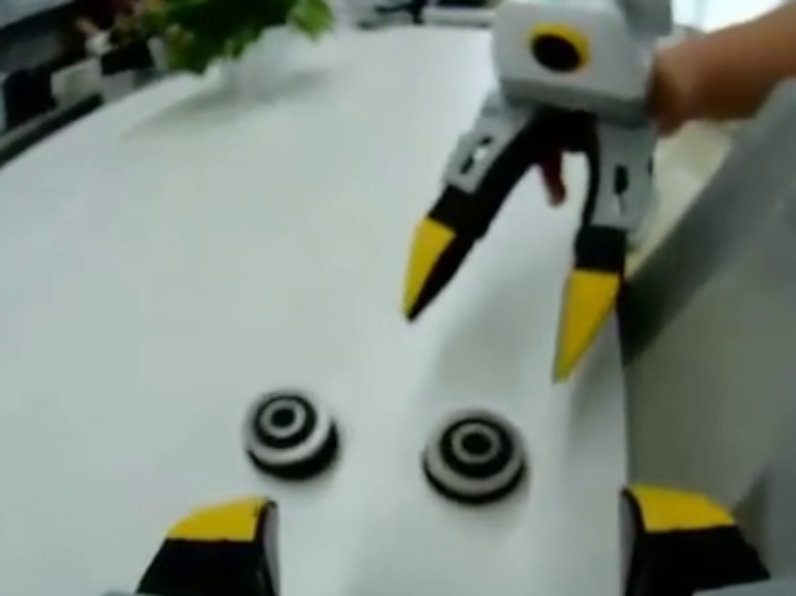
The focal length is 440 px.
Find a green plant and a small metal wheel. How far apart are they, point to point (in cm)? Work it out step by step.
Green plant: at (219, 9), depth ≈ 55.3 cm
Small metal wheel: at (472, 455), depth ≈ 17.7 cm
Offset across the image ≈ 66.5 cm
Depth offset = 55.3 - 17.7 = 37.6 cm
Total distance = sqrt(offset across the image^2 + depth offset^2) = sqrt(66.5^2 + 37.6^2) = 76.4 cm
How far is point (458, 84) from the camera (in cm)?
73.4
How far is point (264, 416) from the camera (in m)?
0.18
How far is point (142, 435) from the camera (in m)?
0.19
